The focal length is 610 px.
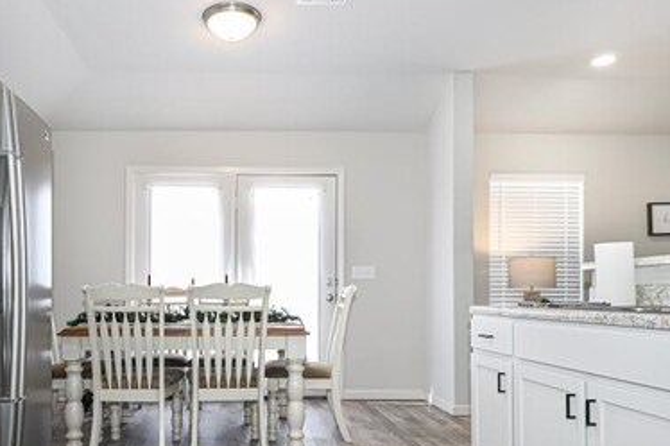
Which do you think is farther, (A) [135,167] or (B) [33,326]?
(A) [135,167]

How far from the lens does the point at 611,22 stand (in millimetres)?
4461

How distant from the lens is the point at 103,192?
211 inches

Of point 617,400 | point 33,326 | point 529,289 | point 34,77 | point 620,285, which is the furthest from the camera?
point 529,289

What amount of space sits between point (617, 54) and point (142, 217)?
4.02 m

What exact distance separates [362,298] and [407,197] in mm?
1002

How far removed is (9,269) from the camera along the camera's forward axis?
2.05 metres

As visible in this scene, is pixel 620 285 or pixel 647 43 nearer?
pixel 620 285

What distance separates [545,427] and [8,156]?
2203 mm

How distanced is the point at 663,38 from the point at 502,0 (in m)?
1.48

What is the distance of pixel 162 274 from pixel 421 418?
256 centimetres

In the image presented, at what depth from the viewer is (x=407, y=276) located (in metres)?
5.67

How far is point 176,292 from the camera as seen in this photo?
385cm

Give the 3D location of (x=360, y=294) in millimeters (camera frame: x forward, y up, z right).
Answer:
(5583, -659, 219)

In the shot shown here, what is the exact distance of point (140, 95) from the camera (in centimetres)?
510

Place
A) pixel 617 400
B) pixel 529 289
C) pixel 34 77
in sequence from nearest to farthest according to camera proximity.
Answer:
pixel 617 400 < pixel 34 77 < pixel 529 289

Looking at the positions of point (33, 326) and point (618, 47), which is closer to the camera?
point (33, 326)

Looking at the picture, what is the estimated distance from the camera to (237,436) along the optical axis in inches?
154

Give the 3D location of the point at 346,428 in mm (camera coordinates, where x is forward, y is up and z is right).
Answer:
(3935, -1351, 72)

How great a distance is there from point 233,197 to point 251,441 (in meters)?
2.43

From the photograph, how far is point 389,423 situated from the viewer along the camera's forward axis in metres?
4.48

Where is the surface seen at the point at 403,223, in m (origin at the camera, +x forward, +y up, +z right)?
(5.71, -0.01, 0.60)

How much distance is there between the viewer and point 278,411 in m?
4.31
